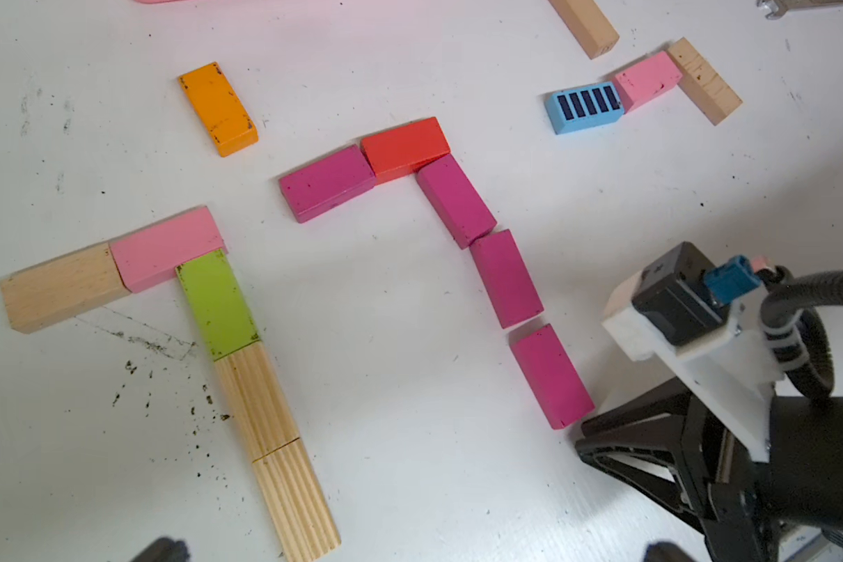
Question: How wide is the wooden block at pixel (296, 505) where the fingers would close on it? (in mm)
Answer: 29 millimeters

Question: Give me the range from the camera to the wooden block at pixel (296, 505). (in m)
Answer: 0.257 meters

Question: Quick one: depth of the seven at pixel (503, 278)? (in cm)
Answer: 31.6 centimeters

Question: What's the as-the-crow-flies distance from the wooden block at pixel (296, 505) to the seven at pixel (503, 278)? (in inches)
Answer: 7.2 inches

